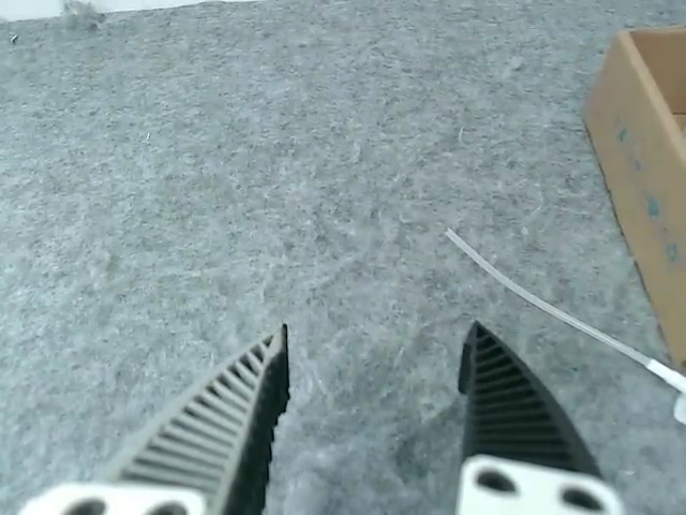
Depth of the tube at x=536, y=305 from the viewer? Reply in plain English. -> Maybe 21.5 centimeters.
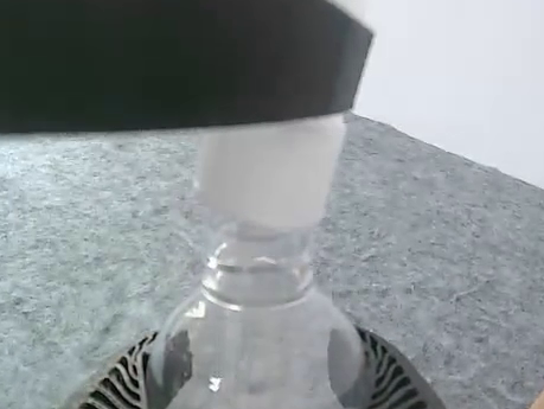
Depth of the surface at x=447, y=125 from the viewer? Reply in plain English. -> Maybe 47.9 centimeters.
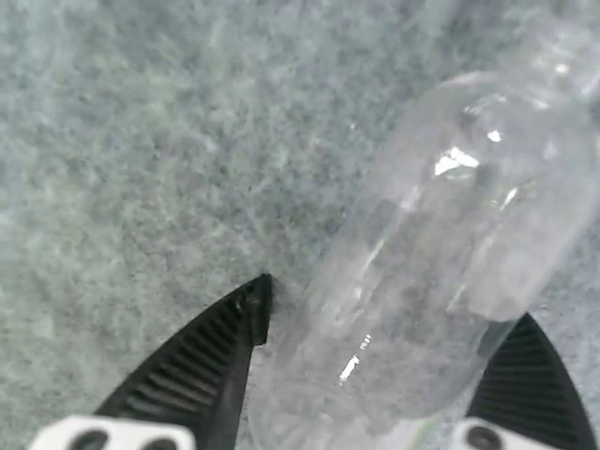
Depth of the surface at x=109, y=99 from the viewer? Reply in plain English. -> Maybe 10.3 centimeters.
